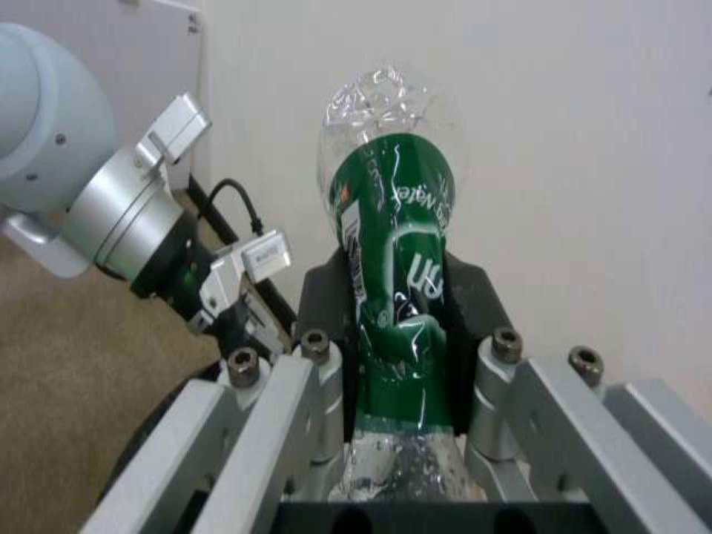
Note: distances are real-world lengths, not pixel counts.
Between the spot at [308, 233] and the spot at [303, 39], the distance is 306 millimetres.
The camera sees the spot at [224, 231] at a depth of 1061 millimetres.
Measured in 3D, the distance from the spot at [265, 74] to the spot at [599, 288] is 729 millimetres.
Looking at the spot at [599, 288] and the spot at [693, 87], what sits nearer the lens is the spot at [693, 87].
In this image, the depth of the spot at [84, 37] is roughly 781 millimetres.
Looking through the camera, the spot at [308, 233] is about 831 millimetres away.
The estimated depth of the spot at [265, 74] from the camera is 827 millimetres.
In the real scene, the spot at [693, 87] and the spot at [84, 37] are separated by 1059 millimetres, point to point.
